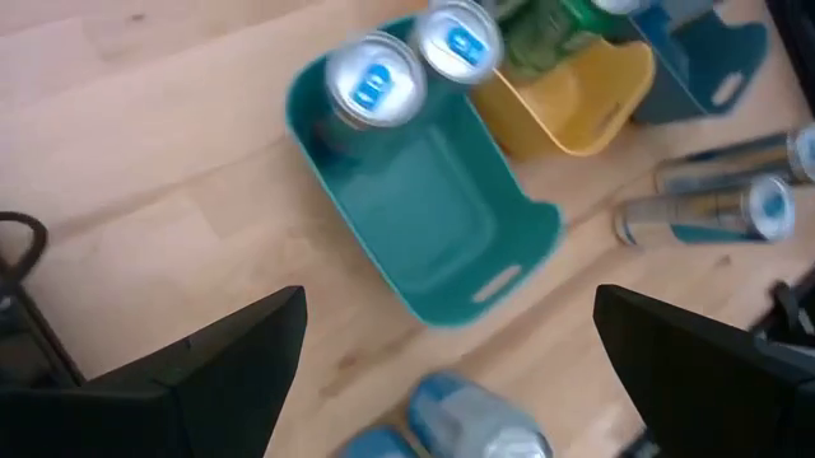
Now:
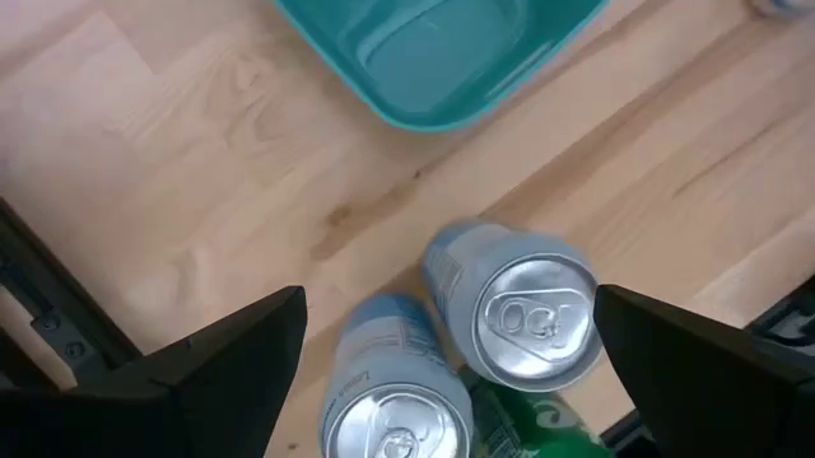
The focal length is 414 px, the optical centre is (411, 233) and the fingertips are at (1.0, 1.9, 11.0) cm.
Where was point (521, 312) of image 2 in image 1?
out of view
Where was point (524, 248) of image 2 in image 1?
[508, 419]
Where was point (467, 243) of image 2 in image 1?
[461, 405]
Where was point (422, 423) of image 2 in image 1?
out of view
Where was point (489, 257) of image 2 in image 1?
[483, 423]
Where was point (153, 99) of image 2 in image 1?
[214, 260]
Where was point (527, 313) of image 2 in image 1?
out of view
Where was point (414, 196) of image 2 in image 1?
[404, 349]
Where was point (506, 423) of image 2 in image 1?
out of view
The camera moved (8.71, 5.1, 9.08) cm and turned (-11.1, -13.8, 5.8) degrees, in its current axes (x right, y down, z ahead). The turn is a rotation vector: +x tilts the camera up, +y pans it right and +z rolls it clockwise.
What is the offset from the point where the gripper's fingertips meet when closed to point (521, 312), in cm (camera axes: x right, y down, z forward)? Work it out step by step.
Match in image 1: out of view, so can't triangulate
Depth ≈ 16.2 cm
Right of the camera = (x − centre x) × depth ÷ focal length = (521 − 411) × 16.2 ÷ 414 = 4.3 cm
Down from the camera = (y − centre y) × depth ÷ focal length = (312 − 233) × 16.2 ÷ 414 = 3.1 cm
From the fingertips = (right, down, depth) − fingertips = (4.3, 3.1, 16.2) − (1.0, 1.9, 11.0) = (3.3, 1.2, 5.2) cm
Would the fingertips close on that exact spot? no
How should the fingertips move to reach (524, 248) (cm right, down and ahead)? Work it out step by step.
Match in image 1: (508, 419)
Lens distortion: small
Without the rotation = (508, 419) rotated by (11.1, 13.8, -5.8) degrees = (627, 326)
Parallax in x = 627 − 524 = 103 px
Pixels from centre = 627 − 411 = 216 px
Depth = (focal length × move right − pixels from centre × move ahead) ÷ parallax = (414 × 8.71 − 216 × 9.08) ÷ 103 = (3605.94 − 1961.28) ÷ 103 = 1644.66 ÷ 103 = 16.0 cm
Right of the camera = (x − centre x) × depth ÷ focal length = (524 − 411) × 16.0 ÷ 414 = 4.4 cm
Down from the camera = (y − centre y) × depth ÷ focal length = (248 − 233) × 16.0 ÷ 414 = 0.6 cm
From the fingertips = (right, down, depth) − fingertips = (4.4, 0.6, 16.0) − (1.0, 1.9, 11.0) = (3.4, -1.3, 5.0) cm
Would the fingertips close on that exact spot? no
